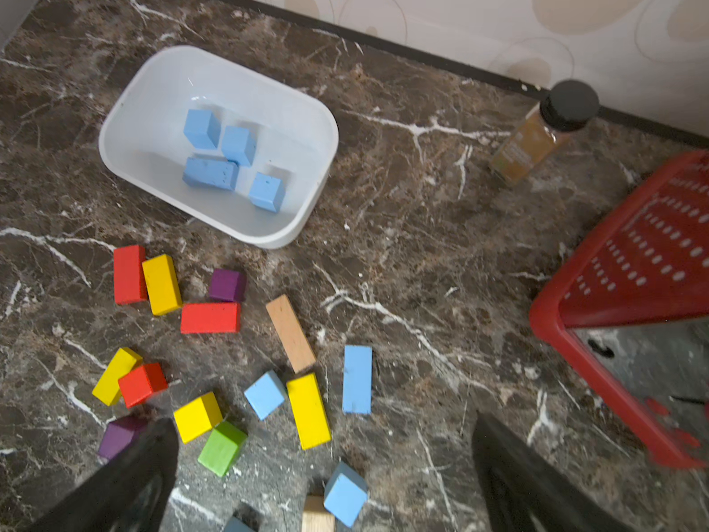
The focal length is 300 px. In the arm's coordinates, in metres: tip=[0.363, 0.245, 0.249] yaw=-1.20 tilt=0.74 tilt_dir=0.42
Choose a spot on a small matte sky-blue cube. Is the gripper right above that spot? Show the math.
Small matte sky-blue cube: pixel (267, 394)
Spot straight below the gripper: (336, 376)
Gap right in the picture ~ -0.067 m
Gap up in the picture ~ -0.013 m
Picture right, in the arm's axes = (cos(yaw), sin(yaw)) = (cos(-1.20), sin(-1.20)) = (0.362, -0.932)
Picture up, in the arm's axes = (-sin(yaw), cos(yaw)) = (0.932, 0.362)
Move = gap right * picture right + gap up * picture up = -0.067 * (0.362, -0.932) + (-0.013) * (0.932, 0.362) = (-0.036, 0.058) m
Target = tip + move = (0.363, 0.245) + (-0.036, 0.058) = (0.327, 0.303) m
Length of the move = sqrt((-0.036)**2 + 0.058**2) = 0.068 m
Lined up (within 0.02 m)? 0.068 >= 0.02, so no
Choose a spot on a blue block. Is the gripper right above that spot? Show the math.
Blue block: pixel (347, 486)
Spot straight below the gripper: (336, 376)
Gap right in the picture ~ 0.009 m
Gap up in the picture ~ -0.086 m
Picture right, in the arm's axes = (cos(yaw), sin(yaw)) = (cos(-1.20), sin(-1.20)) = (0.362, -0.932)
Picture up, in the arm's axes = (-sin(yaw), cos(yaw)) = (0.932, 0.362)
Move = gap right * picture right + gap up * picture up = 0.009 * (0.362, -0.932) + (-0.086) * (0.932, 0.362) = (-0.077, -0.040) m
Target = tip + move = (0.363, 0.245) + (-0.077, -0.040) = (0.286, 0.205) m
Length of the move = sqrt((-0.077)**2 + (-0.040)**2) = 0.087 m
Lined up (within 0.02 m)? 0.087 >= 0.02, so no
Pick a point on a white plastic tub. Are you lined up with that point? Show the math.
White plastic tub: pixel (186, 78)
Spot straight below the gripper: (336, 376)
Gap right in the picture ~ -0.191 m
Gap up in the picture ~ 0.339 m
Picture right, in the arm's axes = (cos(yaw), sin(yaw)) = (cos(-1.20), sin(-1.20)) = (0.362, -0.932)
Picture up, in the arm's axes = (-sin(yaw), cos(yaw)) = (0.932, 0.362)
Move = gap right * picture right + gap up * picture up = -0.191 * (0.362, -0.932) + 0.339 * (0.932, 0.362) = (0.247, 0.301) m
Target = tip + move = (0.363, 0.245) + (0.247, 0.301) = (0.610, 0.546) m
Length of the move = sqrt(0.247**2 + 0.301**2) = 0.389 m
Lined up (within 0.02 m)? 0.389 >= 0.02, so no
